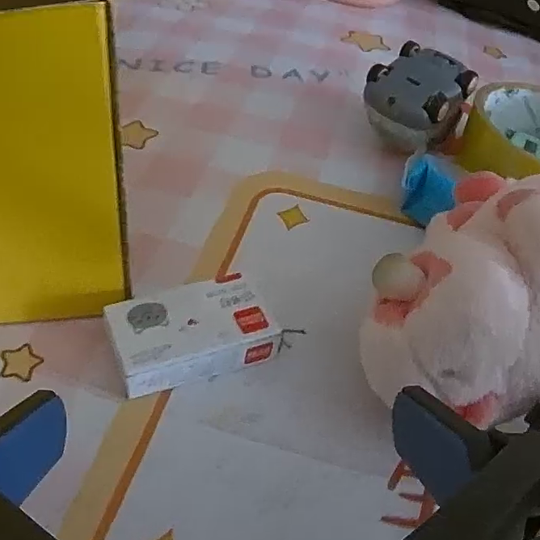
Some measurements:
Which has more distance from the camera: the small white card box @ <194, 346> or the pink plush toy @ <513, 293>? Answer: the small white card box
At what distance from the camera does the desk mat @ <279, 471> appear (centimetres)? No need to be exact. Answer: 18 centimetres
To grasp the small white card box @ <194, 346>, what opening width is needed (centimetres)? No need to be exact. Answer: 3 centimetres
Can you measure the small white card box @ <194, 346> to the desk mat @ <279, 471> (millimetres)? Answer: 49 millimetres
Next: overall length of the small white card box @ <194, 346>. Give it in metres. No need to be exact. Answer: 0.05 metres
